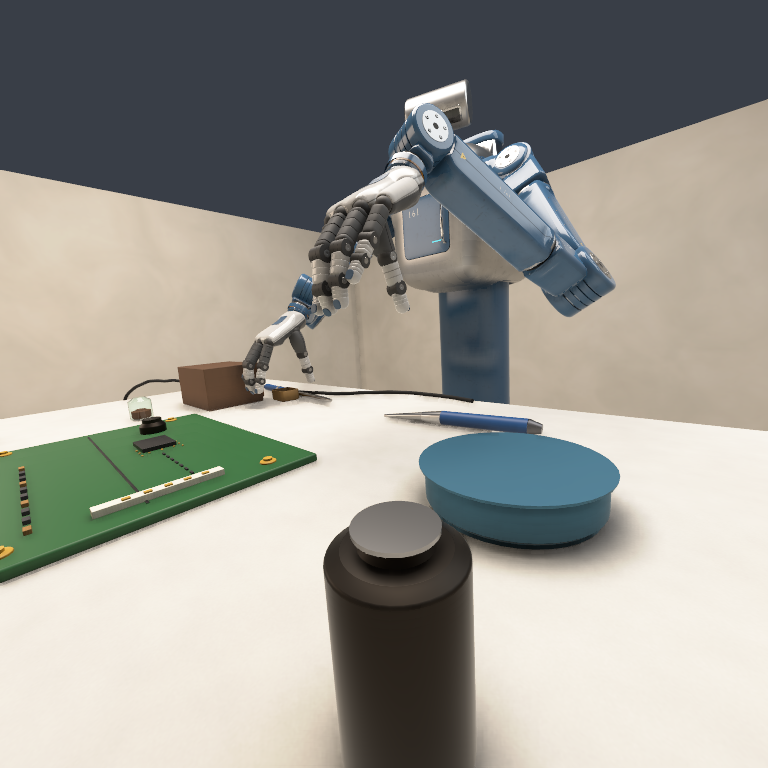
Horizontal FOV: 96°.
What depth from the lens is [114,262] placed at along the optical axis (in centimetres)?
199.3

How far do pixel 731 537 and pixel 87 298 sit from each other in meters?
2.602

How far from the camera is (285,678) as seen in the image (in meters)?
0.184

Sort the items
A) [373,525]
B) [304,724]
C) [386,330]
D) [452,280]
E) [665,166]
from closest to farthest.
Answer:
1. [373,525]
2. [304,724]
3. [452,280]
4. [665,166]
5. [386,330]

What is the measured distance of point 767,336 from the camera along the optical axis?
158.2 centimetres

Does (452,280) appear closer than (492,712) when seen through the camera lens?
No

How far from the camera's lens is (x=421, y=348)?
2.922 m

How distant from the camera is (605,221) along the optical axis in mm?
1924

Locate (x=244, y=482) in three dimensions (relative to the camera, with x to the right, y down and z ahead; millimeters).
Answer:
(-168, 119, 415)

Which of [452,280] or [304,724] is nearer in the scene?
[304,724]

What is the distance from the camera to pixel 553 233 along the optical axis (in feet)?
2.069

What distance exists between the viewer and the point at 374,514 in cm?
14.7

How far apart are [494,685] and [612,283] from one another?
734 millimetres

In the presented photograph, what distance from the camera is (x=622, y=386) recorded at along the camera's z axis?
1992mm

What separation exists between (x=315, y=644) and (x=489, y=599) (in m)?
0.114

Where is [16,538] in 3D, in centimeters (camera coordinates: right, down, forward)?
(-33.8, 14.2, 31.6)

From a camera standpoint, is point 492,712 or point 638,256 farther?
point 638,256

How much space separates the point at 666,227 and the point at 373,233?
207.5cm

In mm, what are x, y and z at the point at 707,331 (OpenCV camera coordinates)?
(1611, -261, 1714)

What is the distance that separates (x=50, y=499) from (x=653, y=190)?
2.505 m

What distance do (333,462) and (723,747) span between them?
40.4 centimetres

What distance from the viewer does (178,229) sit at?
2.221 m

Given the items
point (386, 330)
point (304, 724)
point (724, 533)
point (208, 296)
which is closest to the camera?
point (304, 724)
